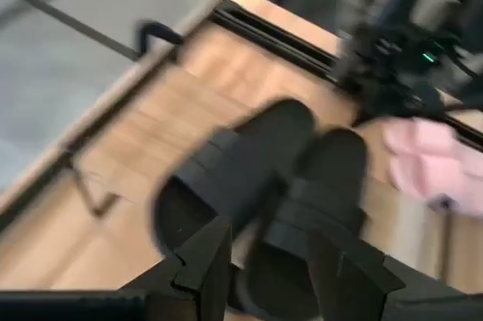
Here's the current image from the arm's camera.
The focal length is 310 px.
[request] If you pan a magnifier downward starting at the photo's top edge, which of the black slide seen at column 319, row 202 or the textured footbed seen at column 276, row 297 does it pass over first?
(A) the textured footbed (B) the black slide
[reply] (B)
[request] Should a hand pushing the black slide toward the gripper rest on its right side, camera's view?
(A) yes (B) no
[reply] (A)
